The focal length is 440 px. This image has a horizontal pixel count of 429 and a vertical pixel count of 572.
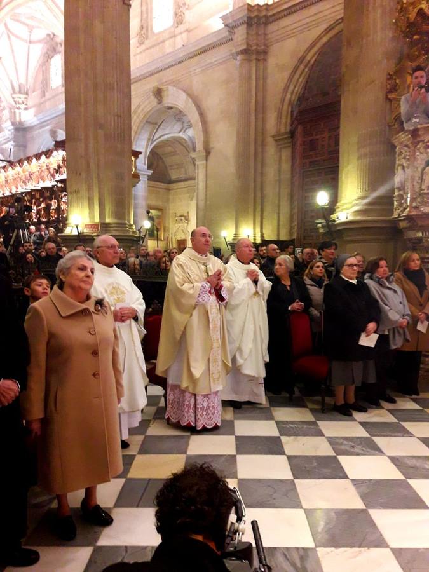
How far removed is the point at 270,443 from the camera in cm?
402

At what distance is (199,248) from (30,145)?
29.9 metres

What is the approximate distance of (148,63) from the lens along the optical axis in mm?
19500

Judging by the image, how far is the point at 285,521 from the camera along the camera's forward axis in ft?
9.26

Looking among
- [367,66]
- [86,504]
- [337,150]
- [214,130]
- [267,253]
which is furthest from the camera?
[214,130]

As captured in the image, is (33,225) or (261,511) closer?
(261,511)

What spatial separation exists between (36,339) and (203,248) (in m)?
2.34

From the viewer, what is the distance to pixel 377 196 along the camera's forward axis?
725 cm

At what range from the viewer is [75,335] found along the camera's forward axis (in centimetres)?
251

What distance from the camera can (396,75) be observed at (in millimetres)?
6941

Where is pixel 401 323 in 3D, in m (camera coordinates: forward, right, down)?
(5.03, 2.17, 0.43)

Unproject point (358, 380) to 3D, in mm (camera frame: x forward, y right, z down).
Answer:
(4715, 1563, 1022)

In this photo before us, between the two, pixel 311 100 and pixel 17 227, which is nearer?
pixel 17 227

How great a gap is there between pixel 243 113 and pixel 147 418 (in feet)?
42.3

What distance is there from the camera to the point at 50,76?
2864 cm

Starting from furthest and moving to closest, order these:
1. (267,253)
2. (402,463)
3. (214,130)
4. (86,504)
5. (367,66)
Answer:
(214,130) → (267,253) → (367,66) → (402,463) → (86,504)

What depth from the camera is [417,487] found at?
10.7 ft

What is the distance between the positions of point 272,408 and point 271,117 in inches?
488

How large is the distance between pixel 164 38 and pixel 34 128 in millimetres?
14297

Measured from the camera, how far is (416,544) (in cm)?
262

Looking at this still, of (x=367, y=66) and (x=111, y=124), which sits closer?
(x=367, y=66)

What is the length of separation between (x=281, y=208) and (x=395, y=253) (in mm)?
8144

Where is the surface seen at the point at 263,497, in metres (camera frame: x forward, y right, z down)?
(3.11, 0.35, 1.51)
